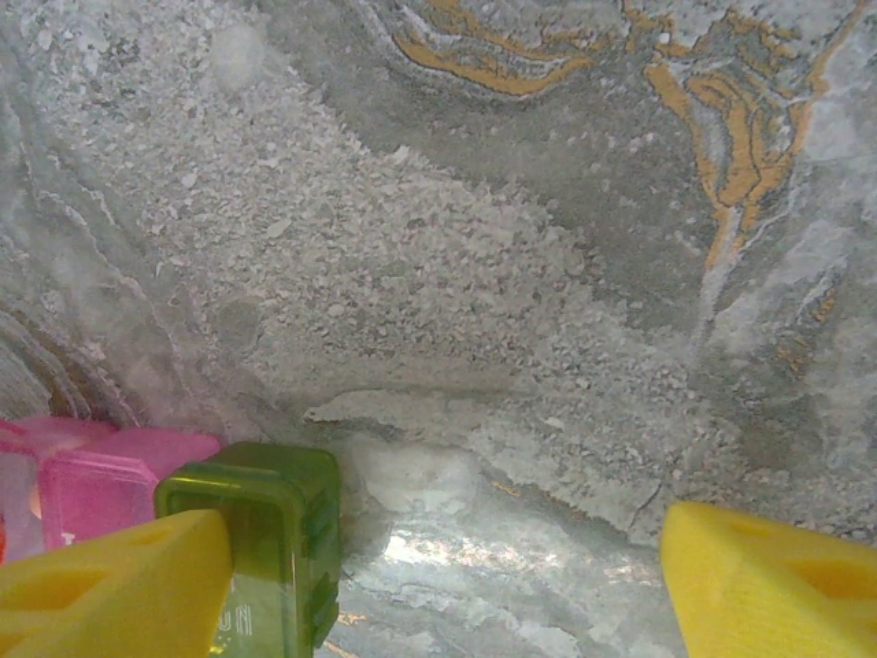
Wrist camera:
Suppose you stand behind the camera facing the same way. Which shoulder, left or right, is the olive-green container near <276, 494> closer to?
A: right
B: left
B
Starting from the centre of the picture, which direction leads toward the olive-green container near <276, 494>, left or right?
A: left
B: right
A
